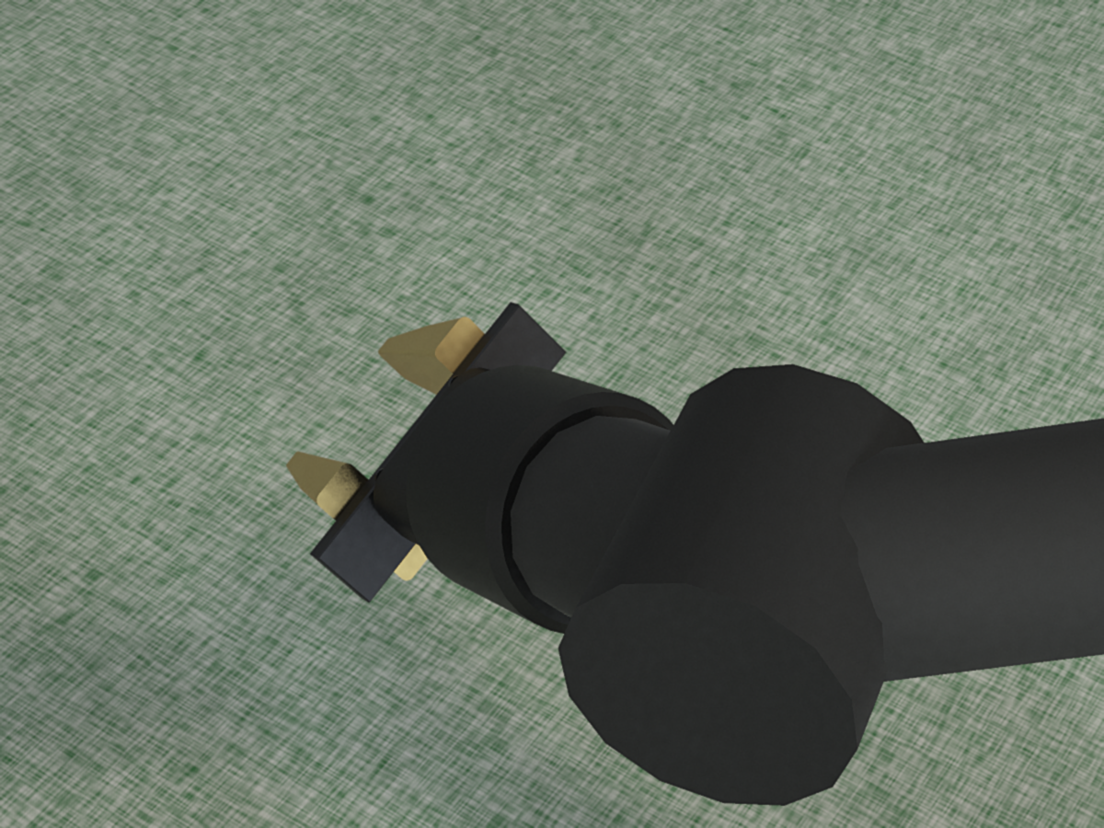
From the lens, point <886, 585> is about 48.3 cm away.
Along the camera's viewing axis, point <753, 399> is 51.0 cm out.
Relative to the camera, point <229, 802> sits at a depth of 103.0 cm.
